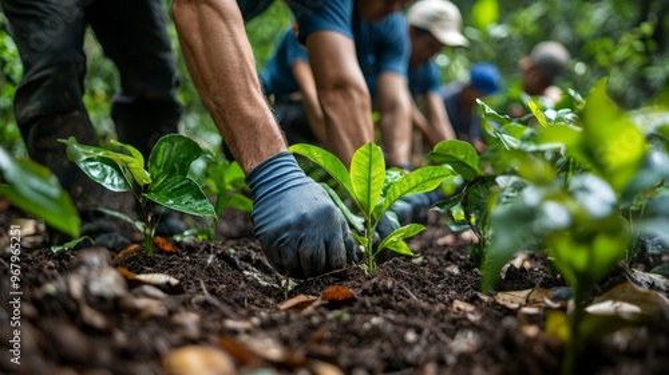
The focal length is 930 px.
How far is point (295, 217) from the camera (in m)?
1.162
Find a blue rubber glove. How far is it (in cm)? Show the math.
Location: (297, 220)
Opposite edges: (261, 162), (329, 269)
Span in the image = sqrt((329 - 261)**2 + (269 - 162)**2) = 127 px
Real span ~ 16.0 cm
Distance from the camera = focal length * real span / span in the image = 930 * 16.0 / 127 = 117.2 cm
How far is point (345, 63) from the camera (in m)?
1.665
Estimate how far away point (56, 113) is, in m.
1.416
